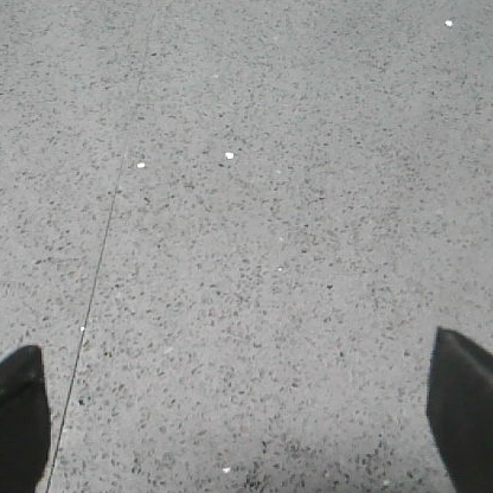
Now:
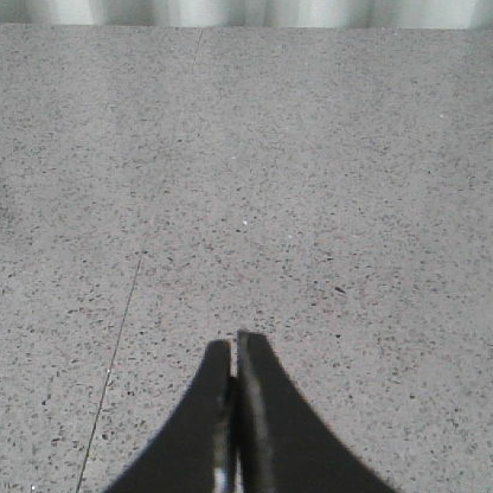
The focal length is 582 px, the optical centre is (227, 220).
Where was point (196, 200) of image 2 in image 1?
[174, 129]
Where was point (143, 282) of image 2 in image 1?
[118, 227]
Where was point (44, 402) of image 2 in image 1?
hidden
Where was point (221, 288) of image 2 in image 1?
[203, 233]
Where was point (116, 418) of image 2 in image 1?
[93, 382]
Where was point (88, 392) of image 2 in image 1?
[61, 354]
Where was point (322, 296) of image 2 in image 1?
[313, 242]
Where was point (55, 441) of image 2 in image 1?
hidden
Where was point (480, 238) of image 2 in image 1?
[485, 172]
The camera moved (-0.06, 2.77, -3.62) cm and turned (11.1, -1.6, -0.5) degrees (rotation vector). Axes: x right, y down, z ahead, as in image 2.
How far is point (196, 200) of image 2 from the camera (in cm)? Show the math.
Same point in image 1: (174, 129)
Lens distortion: small
With the camera's turn undone = (174, 129) rotated by (-11.1, 1.6, 0.5) degrees = (191, 242)
Parallax in y = 242 - 200 = 42 px
Pixels from centre = 242 - 220 = 22 px
Depth = (focal length * move down - pixels from centre * move ahead) / parallax = (582 * 2.77 - 22 * (-3.62)) / 42 = (1612.14 - (-79.64)) / 42 = 1691.78 / 42 = 40.3 cm
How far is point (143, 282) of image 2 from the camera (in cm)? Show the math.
Same point in image 1: (118, 227)
Lens distortion: small
With the camera's turn undone = (118, 227) rotated by (-11.1, 1.6, 0.5) degrees = (132, 340)
Parallax in y = 340 - 282 = 58 px
Pixels from centre = 340 - 220 = 120 px
Depth = (focal length * move down - pixels from centre * move ahead) / parallax = (582 * 2.77 - 120 * (-3.62)) / 58 = (1612.14 - (-434.4)) / 58 = 2046.54 / 58 = 35.3 cm
